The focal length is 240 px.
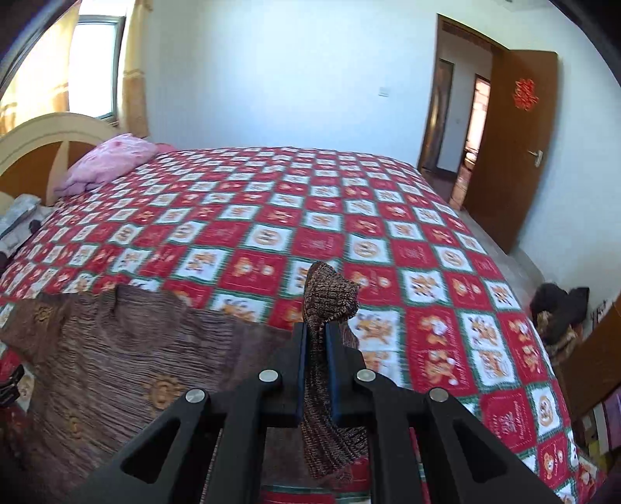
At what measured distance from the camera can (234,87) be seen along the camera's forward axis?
1548 mm

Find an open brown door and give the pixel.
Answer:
(509,147)

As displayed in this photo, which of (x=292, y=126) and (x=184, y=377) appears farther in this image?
(x=292, y=126)

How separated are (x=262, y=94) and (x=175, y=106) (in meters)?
0.855

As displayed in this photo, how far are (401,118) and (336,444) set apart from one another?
90.41 inches

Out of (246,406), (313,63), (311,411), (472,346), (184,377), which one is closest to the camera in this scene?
(246,406)

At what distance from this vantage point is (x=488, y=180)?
6.167 feet

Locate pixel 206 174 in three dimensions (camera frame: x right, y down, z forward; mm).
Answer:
(-384, -334, 757)

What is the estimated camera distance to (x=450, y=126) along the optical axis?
292.0 cm

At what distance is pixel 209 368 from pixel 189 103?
7.635ft

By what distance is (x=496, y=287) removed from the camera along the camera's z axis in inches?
14.91

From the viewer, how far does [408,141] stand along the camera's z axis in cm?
185.3

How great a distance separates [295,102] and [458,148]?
3071 millimetres

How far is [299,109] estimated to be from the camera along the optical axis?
171.8 cm

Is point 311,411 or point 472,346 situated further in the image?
point 472,346

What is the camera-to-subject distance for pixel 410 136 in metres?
1.821

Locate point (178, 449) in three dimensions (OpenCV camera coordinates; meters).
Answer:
(-0.035, 0.048, 0.041)

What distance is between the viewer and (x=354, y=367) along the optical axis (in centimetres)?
8.2
